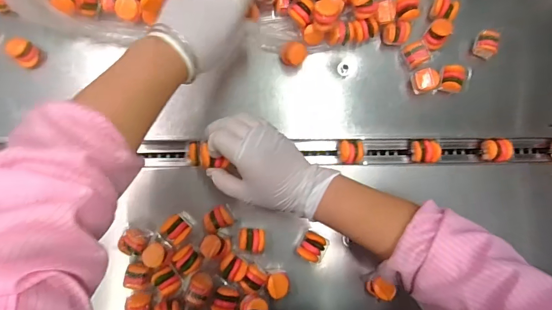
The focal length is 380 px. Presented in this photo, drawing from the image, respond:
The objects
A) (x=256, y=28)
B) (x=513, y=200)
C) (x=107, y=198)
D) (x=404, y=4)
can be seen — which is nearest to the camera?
(x=107, y=198)

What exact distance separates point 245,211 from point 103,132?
253mm

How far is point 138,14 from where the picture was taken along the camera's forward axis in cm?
48.6

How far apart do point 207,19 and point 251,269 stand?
0.973 feet

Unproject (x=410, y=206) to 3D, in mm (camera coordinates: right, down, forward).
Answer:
(141, 54, 403)

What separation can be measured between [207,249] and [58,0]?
0.348 m

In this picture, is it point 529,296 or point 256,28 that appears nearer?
point 529,296

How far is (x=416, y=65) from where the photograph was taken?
52.2 cm

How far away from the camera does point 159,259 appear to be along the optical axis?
0.466m

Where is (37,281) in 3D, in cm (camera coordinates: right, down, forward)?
(-15.3, 8.2, 24.7)

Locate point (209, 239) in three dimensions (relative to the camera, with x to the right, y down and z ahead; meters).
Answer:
(-0.083, 0.104, 0.474)

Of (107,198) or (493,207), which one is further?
(493,207)

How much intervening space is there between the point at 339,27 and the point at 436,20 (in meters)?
0.141

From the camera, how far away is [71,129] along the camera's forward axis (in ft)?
0.984

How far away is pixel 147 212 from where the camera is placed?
504 millimetres

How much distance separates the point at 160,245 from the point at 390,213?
27.3cm

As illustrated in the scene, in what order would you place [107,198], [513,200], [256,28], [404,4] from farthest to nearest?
[513,200] → [404,4] → [256,28] → [107,198]

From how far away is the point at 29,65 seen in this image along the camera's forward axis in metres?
0.505

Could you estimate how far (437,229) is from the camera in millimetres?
367

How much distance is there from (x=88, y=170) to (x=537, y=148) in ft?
1.970

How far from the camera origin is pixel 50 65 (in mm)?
523

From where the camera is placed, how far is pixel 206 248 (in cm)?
47.3

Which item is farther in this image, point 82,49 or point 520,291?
point 82,49
